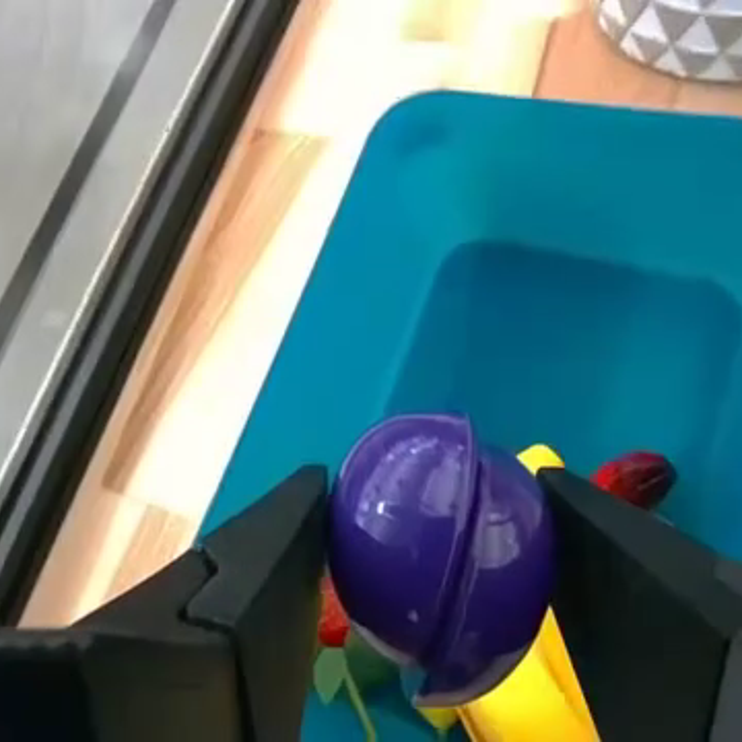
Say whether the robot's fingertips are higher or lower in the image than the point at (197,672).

higher

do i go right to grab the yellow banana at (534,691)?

yep

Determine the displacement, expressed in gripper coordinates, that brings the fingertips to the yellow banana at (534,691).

30 mm to the right, 73 mm down and 31 mm forward

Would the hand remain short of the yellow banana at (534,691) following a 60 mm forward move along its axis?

nope

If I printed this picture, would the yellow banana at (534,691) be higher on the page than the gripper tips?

nope

